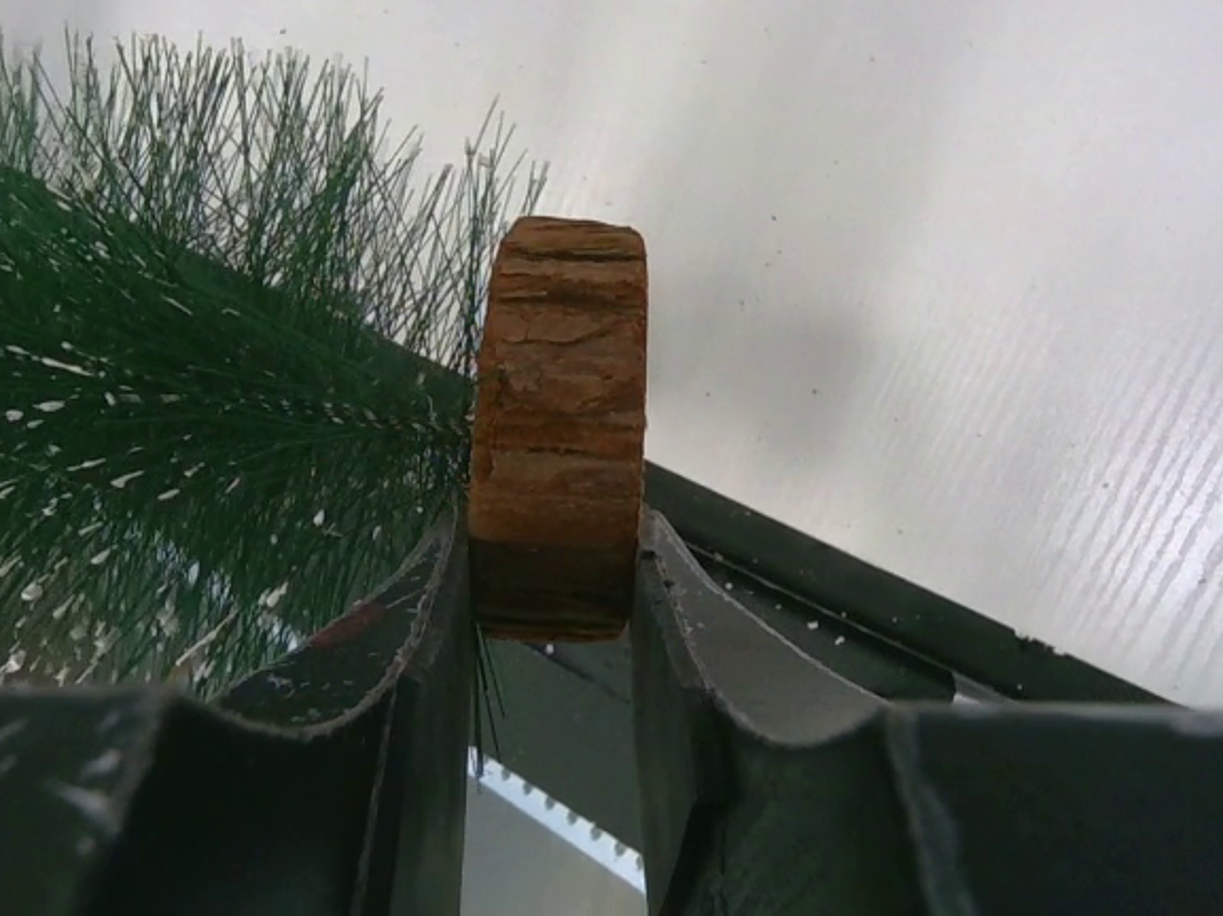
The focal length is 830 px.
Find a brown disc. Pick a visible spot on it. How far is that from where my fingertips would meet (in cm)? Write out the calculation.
Where the fingertips would meet: at (559, 527), depth ≈ 14.9 cm
Brown disc: at (554, 501), depth ≈ 12.3 cm
Ahead = object depth − fingertip depth = 12.3 − 14.9 = -2.6 cm
Right of the fingertips ≈ 0.0 cm
Down from the fingertips ≈ -0.7 cm
Total distance = √(ahead² + right² + down²) = √((-2.6)² + 0.0² + (-0.7)²) = 2.7 cm
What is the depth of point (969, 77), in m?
0.26
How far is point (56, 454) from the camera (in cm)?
15.6
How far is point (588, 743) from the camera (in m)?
0.32
